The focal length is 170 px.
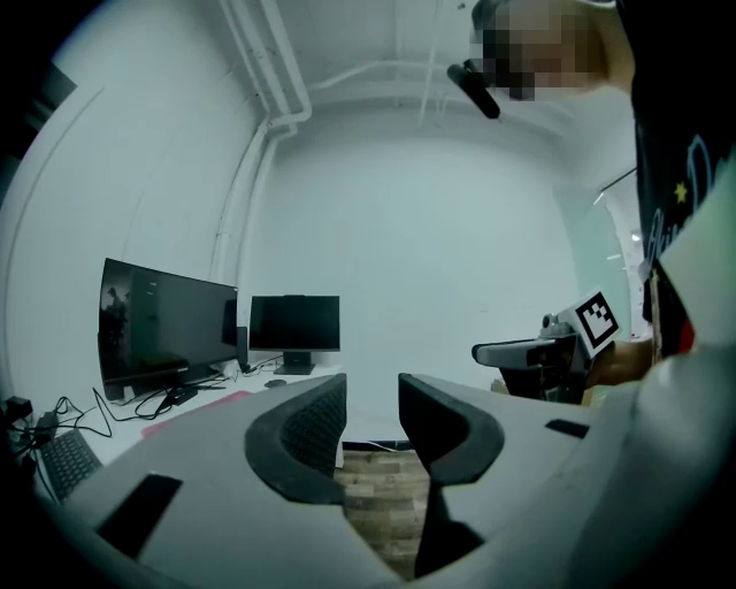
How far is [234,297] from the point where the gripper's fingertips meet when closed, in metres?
0.946

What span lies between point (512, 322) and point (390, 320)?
1004 millimetres

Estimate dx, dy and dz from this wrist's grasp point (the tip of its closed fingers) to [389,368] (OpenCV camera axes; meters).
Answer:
(0.112, 0.480, 1.035)

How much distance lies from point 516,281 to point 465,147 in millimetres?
1521

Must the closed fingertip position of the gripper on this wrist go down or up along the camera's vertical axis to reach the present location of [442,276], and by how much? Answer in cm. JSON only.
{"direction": "up", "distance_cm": 16.8}

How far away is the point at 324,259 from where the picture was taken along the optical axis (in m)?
1.267

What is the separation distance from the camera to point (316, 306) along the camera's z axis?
978 mm

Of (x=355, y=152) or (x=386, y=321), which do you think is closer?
(x=386, y=321)

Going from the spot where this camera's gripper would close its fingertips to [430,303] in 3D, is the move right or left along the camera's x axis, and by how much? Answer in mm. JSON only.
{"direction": "right", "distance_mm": 413}

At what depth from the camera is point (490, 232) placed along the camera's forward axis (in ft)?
4.192

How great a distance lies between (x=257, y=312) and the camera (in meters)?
0.914

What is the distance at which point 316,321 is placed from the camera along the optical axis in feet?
3.146

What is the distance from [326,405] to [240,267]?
1.292 metres

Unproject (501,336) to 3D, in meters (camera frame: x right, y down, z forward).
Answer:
(1.019, 0.349, 1.157)

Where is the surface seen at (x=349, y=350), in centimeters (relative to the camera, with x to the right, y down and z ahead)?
(-15.9, 40.5, 116.5)

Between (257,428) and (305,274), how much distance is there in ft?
4.267

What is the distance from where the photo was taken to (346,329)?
3.897ft

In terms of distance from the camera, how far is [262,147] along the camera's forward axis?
3.817 feet

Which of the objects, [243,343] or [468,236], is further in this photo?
[468,236]

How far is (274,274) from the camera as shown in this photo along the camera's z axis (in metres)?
1.248

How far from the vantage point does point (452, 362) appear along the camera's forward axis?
1.139m

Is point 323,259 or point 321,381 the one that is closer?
point 321,381

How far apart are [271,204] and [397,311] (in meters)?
1.448

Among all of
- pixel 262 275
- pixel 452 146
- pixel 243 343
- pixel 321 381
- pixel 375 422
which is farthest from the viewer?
pixel 452 146

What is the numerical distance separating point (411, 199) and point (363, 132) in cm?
106.1

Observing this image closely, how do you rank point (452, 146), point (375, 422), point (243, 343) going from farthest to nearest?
1. point (452, 146)
2. point (375, 422)
3. point (243, 343)

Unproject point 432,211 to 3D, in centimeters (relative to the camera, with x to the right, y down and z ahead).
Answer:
(50.3, -67.1, 131.7)
